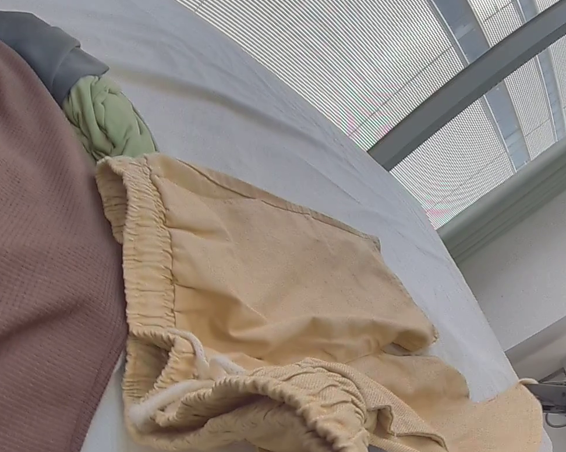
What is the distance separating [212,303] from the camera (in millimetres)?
188

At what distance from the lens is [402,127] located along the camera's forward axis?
58.69 inches

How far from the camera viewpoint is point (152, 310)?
162 mm

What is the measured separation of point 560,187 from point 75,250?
8.193ft

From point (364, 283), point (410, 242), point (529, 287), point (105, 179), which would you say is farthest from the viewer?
point (529, 287)

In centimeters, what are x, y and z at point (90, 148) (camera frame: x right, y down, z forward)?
(-14.6, -6.3, 21.8)

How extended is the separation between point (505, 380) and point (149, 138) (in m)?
0.994

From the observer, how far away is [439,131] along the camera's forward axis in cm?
143.5

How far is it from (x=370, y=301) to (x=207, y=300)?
0.841ft

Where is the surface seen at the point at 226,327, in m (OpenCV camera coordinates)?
(-0.038, 0.064, 0.191)

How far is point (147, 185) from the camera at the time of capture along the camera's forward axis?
20.1 centimetres

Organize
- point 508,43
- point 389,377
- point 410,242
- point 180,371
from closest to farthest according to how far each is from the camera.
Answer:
1. point 180,371
2. point 389,377
3. point 410,242
4. point 508,43

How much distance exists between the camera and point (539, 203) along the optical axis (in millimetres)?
1687

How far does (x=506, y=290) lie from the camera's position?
5.582 ft

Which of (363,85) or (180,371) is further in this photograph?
(363,85)

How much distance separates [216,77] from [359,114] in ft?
3.331

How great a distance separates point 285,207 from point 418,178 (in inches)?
58.78

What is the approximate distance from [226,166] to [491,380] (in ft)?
2.406

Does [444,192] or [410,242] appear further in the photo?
[444,192]

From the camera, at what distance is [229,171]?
1.248 feet

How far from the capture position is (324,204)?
1.705 ft

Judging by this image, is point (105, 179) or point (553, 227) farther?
point (553, 227)

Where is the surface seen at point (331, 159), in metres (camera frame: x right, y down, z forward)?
(0.120, -0.174, 0.777)
